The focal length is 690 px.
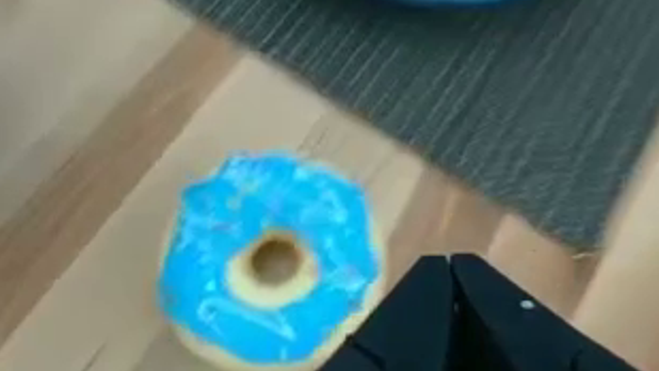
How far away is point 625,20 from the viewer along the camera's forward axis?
1.093ft

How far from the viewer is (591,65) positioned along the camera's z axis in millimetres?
324

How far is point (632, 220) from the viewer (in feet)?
0.986

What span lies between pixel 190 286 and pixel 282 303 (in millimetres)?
32

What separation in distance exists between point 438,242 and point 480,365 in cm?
21.7

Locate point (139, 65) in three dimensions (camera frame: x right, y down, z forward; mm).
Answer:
(-84, -54, 318)

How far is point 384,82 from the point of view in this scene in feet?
1.025

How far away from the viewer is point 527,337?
7.4 cm

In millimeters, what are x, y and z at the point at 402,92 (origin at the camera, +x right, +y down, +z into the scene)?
(33, -42, 312)

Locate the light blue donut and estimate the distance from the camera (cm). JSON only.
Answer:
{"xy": [269, 263], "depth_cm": 26.5}

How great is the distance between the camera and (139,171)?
0.990 feet

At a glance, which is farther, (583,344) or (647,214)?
(647,214)

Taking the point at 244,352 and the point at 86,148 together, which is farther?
the point at 86,148

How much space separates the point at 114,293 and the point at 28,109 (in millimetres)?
93

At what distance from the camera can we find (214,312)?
0.243 metres

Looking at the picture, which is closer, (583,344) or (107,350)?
(583,344)

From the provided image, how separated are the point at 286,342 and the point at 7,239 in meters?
0.123

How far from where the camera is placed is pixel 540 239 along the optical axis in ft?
0.973
